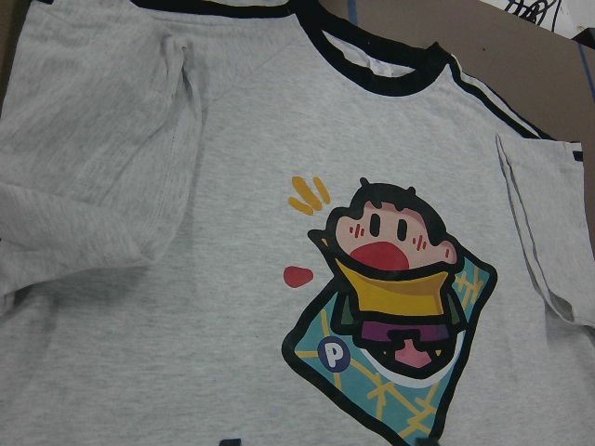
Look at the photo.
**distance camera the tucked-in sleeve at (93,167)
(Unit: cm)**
27.4 cm

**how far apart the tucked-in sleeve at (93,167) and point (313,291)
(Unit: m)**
0.169 m

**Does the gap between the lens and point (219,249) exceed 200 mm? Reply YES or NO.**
YES

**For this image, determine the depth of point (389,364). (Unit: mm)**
322 mm

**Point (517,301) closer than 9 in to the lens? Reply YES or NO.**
NO

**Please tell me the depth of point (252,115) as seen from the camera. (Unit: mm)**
337 mm

